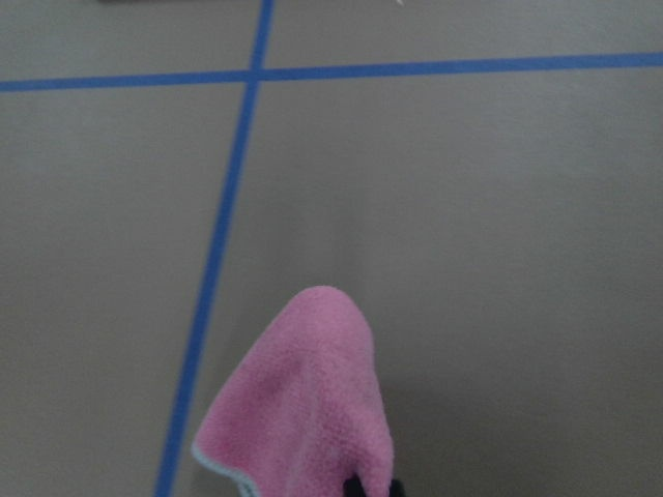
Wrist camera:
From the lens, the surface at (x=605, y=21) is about 28.7 centimetres away.
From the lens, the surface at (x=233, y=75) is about 32.4 centimetres away.
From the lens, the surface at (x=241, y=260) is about 28.1 centimetres away.
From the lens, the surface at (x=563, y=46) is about 28.8 centimetres away.
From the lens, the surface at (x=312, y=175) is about 29.1 centimetres away.
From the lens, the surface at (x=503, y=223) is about 26.2 centimetres away.
